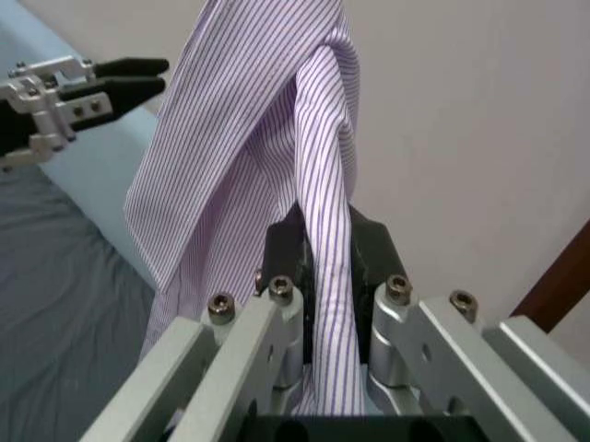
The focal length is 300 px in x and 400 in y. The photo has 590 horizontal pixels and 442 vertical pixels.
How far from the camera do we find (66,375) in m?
0.719

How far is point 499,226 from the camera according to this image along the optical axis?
547mm

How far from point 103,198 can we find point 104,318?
0.268m

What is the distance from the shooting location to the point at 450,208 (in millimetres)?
580

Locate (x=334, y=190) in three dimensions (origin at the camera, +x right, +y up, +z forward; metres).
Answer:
(0.016, 0.010, 0.117)

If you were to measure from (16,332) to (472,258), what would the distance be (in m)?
1.059

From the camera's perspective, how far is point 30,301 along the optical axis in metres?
0.797

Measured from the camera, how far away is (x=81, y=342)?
777 mm

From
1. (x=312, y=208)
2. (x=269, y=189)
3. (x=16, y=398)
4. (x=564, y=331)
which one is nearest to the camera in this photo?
(x=312, y=208)

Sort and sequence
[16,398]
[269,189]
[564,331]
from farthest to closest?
[16,398], [564,331], [269,189]

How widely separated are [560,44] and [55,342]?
3.716ft

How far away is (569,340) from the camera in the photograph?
46.9 cm

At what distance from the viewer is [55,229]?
971 millimetres

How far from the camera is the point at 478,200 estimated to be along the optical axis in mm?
553

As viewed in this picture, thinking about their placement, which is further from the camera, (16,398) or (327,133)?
(16,398)

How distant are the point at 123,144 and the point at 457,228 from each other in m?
0.833

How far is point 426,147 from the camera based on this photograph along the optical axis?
1.885 feet

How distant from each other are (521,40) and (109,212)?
103.3 centimetres

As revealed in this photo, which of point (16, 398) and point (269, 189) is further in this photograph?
point (16, 398)

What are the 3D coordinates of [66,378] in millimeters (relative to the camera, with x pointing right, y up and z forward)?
(-542, -276, 715)

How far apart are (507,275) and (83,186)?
3.711ft

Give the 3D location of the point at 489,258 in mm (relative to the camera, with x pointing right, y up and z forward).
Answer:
(375, -48, 567)

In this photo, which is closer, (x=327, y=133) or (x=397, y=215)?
(x=327, y=133)
